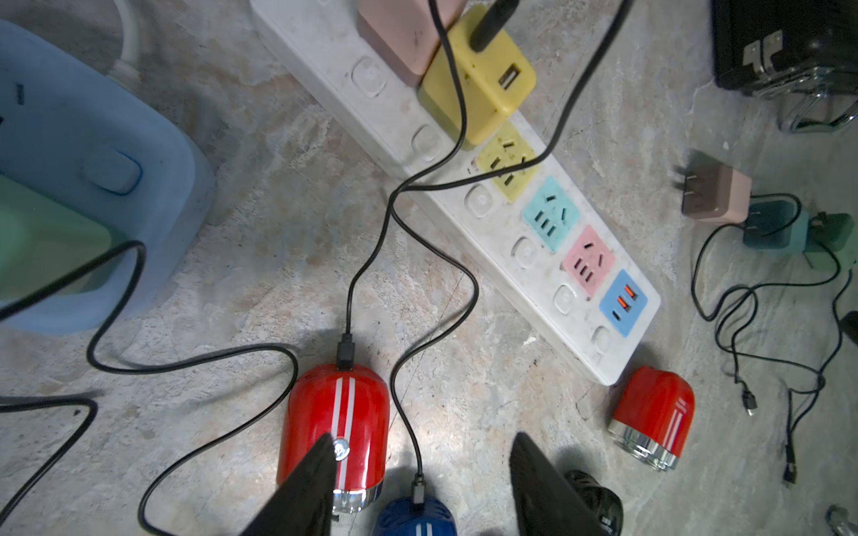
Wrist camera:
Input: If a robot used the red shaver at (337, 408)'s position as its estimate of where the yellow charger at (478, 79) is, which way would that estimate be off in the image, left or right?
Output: left
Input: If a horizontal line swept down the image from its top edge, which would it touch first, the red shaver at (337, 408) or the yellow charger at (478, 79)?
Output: the yellow charger
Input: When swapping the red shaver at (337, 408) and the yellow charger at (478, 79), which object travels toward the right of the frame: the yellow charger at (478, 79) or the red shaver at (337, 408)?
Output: the red shaver
